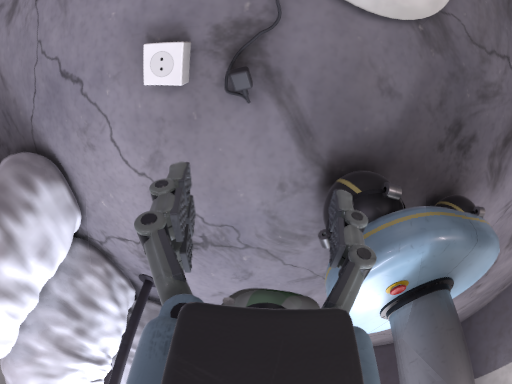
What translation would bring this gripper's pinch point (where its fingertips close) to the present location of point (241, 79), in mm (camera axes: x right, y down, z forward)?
(-29, -196, 190)

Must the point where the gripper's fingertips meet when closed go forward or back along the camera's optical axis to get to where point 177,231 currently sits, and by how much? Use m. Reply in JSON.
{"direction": "back", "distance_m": 0.049}

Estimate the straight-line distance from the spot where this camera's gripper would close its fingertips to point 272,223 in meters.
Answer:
0.462

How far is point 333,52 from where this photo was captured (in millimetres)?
323

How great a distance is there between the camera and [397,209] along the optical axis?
34.5cm

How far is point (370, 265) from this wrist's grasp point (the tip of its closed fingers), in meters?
0.082

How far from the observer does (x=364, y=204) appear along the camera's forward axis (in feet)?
1.150

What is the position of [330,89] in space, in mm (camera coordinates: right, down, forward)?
(143, -197, 369)

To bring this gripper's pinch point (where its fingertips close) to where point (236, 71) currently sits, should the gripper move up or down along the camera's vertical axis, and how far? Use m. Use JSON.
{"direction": "up", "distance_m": 0.208}

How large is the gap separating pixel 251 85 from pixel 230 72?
0.144 feet

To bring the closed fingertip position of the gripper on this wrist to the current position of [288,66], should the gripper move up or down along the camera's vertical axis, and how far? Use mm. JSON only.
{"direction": "up", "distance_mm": 236}

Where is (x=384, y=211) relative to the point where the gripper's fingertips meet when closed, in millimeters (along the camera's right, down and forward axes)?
(225, 31, 194)

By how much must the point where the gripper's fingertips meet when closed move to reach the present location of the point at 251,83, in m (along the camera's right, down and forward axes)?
(-0.012, -0.194, 0.201)

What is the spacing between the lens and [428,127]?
1.242 feet

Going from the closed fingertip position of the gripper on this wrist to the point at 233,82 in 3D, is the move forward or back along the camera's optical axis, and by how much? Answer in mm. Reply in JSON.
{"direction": "forward", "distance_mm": 195}

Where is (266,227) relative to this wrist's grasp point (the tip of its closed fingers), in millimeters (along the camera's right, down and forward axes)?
(26, 97, 464)

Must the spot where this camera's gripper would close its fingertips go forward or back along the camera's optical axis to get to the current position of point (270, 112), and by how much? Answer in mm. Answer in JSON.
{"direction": "forward", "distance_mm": 265}

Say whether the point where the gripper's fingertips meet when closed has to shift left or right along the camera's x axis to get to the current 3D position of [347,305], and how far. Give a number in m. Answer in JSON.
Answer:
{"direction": "right", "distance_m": 0.033}

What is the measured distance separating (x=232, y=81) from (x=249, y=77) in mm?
30

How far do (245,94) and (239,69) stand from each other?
51 millimetres
